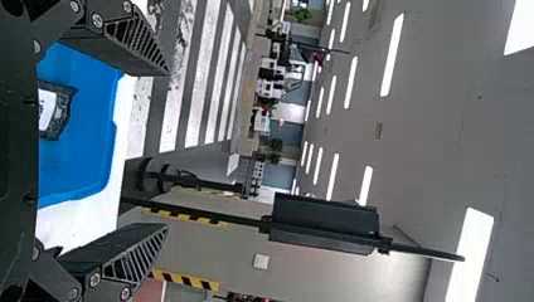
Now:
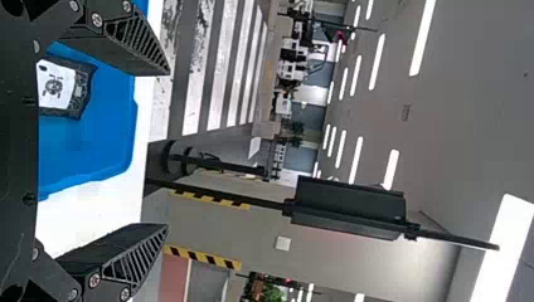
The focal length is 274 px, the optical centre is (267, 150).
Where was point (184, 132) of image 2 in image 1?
[161, 149]
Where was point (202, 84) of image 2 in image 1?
[180, 102]
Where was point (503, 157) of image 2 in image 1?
[465, 173]
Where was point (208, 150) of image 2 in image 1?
[185, 167]
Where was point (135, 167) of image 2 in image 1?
[113, 185]
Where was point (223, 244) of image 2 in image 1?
[201, 264]
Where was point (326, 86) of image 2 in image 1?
[303, 104]
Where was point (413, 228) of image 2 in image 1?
[386, 242]
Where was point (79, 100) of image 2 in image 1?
[59, 121]
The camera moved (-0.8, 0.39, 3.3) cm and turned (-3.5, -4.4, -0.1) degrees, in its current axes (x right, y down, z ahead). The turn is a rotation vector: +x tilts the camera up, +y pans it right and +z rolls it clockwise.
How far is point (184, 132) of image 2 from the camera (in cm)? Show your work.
Same point in image 1: (161, 149)
Lens distortion: small
With the camera's turn undone = (161, 149) rotated by (3.5, 4.4, 0.1) degrees = (184, 132)
Shift in x = 184 - 184 = 0 px, too small to triangulate
Depth by eye ≈ 273.9 cm
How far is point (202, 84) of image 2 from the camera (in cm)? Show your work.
Same point in image 1: (180, 102)
Lens distortion: small
With the camera's turn undone = (180, 102) rotated by (3.5, 4.4, 0.1) degrees = (202, 86)
Shift in y = 86 - 84 = 2 px, too small to triangulate
Depth by eye ≈ 297.5 cm
